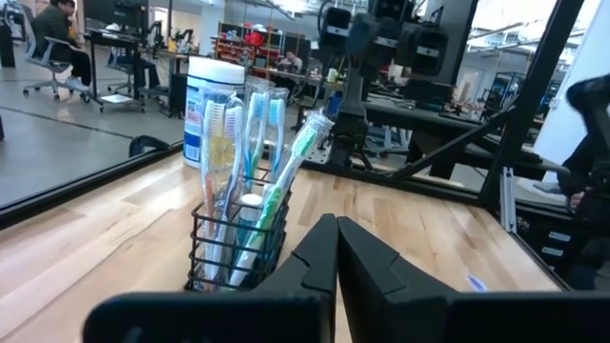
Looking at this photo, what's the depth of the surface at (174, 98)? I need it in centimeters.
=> 369.6 cm
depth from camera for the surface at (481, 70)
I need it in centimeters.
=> 365.5 cm
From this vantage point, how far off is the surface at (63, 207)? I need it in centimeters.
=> 41.4 cm
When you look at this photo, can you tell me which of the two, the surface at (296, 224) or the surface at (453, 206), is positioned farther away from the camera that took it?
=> The surface at (453, 206)
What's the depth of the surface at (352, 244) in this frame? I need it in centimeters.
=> 8.2 cm
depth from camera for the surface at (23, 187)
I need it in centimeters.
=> 193.5 cm
